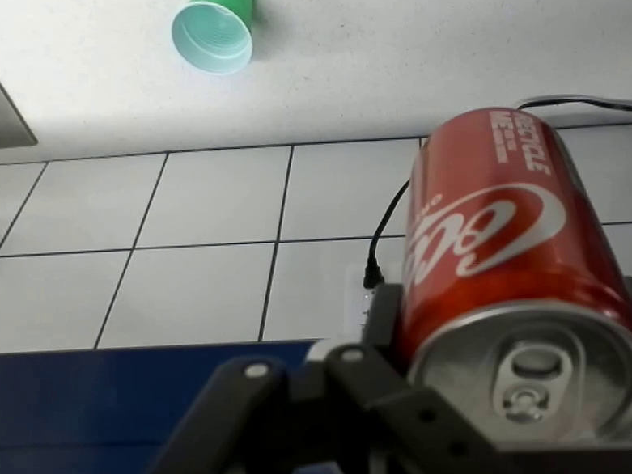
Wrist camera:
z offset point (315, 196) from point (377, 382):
29.8 inches
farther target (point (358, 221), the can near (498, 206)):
Point (358, 221)
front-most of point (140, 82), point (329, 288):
Point (329, 288)
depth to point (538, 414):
5.0 inches
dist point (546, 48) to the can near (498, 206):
28.9 inches
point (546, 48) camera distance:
30.5 inches
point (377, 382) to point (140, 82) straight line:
34.4 inches
